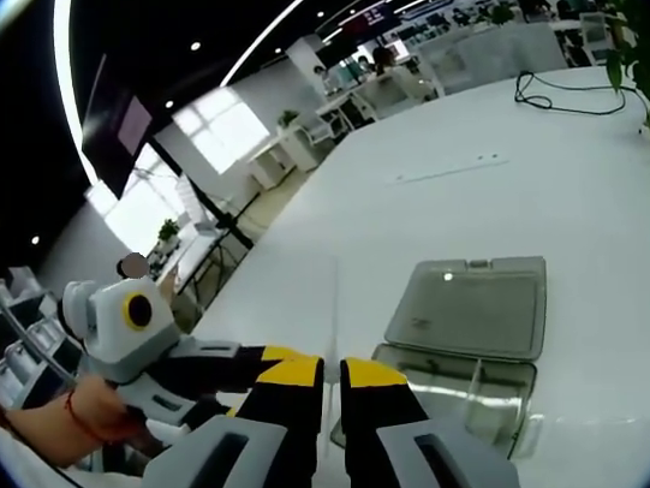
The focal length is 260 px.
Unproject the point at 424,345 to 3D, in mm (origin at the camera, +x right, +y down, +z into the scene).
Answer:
(97, 99, 221)

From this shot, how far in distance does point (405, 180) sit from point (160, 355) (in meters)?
0.536

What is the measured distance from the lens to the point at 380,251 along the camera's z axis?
416 mm

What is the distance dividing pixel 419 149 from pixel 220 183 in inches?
190.09

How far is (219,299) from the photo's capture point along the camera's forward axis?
69.1cm

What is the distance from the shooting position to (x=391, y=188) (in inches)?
21.57

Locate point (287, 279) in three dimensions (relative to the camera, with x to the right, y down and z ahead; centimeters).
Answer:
(-7.9, 7.5, 53.3)

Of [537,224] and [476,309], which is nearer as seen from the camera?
[476,309]

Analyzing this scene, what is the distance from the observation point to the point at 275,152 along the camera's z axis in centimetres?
458.6

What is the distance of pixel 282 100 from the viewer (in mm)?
5486

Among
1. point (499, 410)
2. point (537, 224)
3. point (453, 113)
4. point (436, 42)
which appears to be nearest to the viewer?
point (499, 410)

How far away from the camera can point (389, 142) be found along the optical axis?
0.765 m

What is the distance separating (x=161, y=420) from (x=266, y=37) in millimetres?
6035

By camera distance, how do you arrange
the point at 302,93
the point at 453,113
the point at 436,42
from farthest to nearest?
the point at 302,93 > the point at 436,42 > the point at 453,113

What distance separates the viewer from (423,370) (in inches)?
8.98

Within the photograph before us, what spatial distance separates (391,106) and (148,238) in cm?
448.7

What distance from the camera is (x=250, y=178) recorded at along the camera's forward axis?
198.92 inches

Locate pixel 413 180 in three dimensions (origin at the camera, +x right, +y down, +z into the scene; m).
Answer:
(0.189, -0.135, 0.509)

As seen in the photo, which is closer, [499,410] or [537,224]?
[499,410]

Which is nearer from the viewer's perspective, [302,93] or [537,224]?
[537,224]

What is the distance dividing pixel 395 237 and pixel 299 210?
1.409 ft

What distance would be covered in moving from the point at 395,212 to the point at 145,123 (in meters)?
0.716

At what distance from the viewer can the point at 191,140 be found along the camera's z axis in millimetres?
4373
